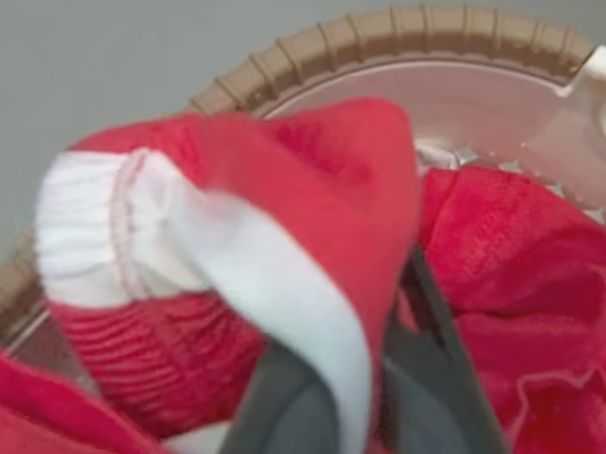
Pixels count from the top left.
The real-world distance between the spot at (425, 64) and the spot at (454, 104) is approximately 1.6 cm.
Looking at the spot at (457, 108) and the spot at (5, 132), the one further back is the spot at (5, 132).
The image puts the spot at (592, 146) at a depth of 18.3 cm.
